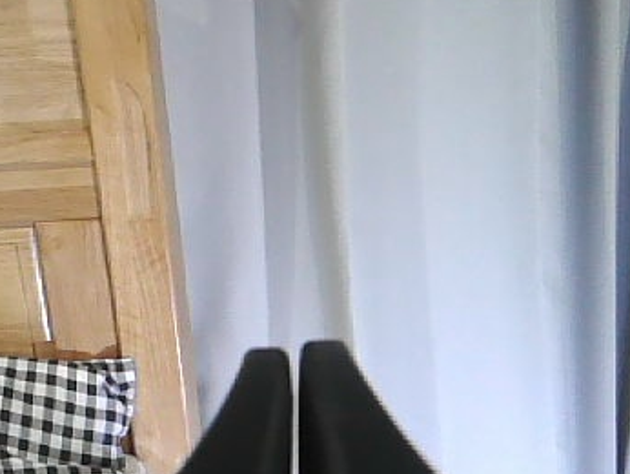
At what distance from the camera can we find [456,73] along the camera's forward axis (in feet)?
3.046

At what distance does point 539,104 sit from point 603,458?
1.590ft

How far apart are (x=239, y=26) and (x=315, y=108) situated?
0.127 meters

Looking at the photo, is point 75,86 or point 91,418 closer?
point 75,86

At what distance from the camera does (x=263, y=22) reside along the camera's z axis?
36.47 inches

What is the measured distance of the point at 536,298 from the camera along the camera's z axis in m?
0.974

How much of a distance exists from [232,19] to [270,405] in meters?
0.869

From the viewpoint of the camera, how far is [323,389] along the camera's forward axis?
4.19 inches

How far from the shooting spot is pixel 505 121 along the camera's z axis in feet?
3.010

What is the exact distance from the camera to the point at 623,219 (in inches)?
42.03

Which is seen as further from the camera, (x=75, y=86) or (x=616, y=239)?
(x=616, y=239)

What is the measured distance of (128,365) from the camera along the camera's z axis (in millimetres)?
900

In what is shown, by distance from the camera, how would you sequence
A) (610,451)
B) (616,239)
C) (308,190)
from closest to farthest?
(308,190)
(616,239)
(610,451)

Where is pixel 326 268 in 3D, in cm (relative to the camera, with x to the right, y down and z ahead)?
(1.3, 3.3, 94.4)

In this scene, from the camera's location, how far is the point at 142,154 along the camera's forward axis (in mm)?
820

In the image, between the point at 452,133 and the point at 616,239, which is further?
the point at 616,239

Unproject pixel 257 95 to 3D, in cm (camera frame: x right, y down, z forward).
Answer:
(-6.0, -15.0, 95.6)

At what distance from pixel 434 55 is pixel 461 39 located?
32mm

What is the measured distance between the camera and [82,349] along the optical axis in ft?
2.980

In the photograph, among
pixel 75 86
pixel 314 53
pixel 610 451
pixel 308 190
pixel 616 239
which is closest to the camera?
pixel 75 86

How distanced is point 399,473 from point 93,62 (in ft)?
2.475

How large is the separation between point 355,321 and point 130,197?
26.6 centimetres

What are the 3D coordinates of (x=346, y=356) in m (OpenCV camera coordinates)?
(0.004, 0.015, 0.113)
